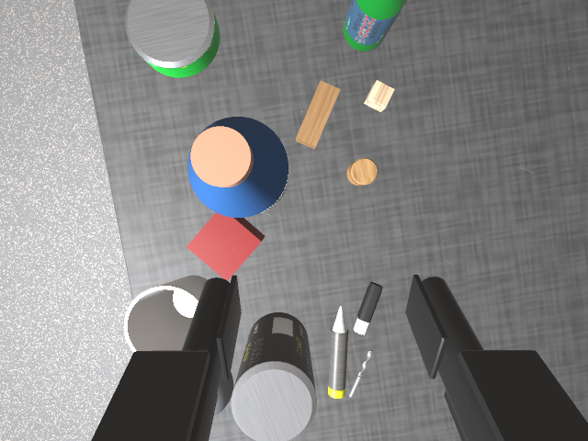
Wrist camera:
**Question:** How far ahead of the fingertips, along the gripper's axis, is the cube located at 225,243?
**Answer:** 0.17 metres

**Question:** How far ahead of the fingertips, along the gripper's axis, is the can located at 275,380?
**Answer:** 0.06 metres

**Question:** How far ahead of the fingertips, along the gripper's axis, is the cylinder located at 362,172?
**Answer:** 0.22 metres

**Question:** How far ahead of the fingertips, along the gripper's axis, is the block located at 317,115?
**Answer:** 0.26 metres

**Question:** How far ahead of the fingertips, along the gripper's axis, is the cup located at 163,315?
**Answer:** 0.15 metres

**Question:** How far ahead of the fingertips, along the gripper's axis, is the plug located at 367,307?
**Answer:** 0.17 metres

